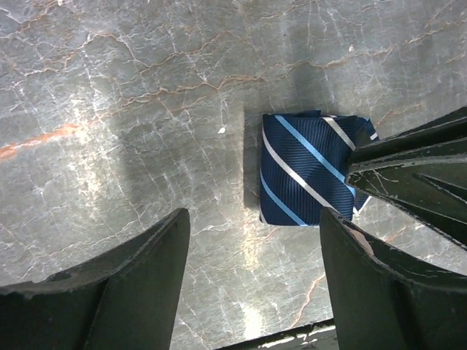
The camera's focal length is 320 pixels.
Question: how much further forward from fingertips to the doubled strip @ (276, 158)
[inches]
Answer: 1.7

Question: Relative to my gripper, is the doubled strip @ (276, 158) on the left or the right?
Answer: right

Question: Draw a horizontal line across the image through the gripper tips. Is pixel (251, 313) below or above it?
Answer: below

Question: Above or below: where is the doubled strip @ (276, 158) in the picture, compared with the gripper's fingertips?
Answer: above

